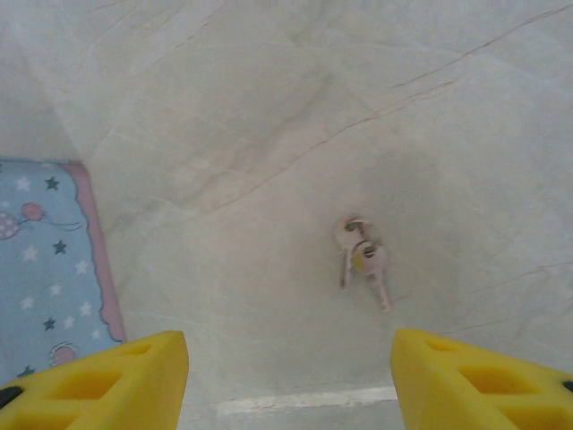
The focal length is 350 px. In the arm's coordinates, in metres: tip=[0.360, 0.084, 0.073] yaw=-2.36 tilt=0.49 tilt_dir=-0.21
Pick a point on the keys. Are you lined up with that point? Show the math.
Keys: pixel (363, 261)
Going straight down, the gripper lands at: (327, 289)
Offset right in the picture ≈ 0.016 m
Offset up in the picture ≈ 0.013 m
Picture right, in the arm's axes = (cos(yaw), sin(yaw)) = (cos(-2.36), sin(-2.36)) = (-0.710, -0.704)
Picture up, in the arm's axes = (-sin(yaw), cos(yaw)) = (0.704, -0.710)
Move = offset right * picture right + offset up * picture up = 0.016 * (-0.710, -0.704) + 0.013 * (0.704, -0.710) = (-0.002, -0.020) m
New position = tip + move = (0.360, 0.084) + (-0.002, -0.020) = (0.358, 0.064) m
Length of the move = sqrt((-0.002)^2 + (-0.020)^2) = 0.02010 m
Lined up (within 0.02 m)? 0.02010 >= 0.02, so no
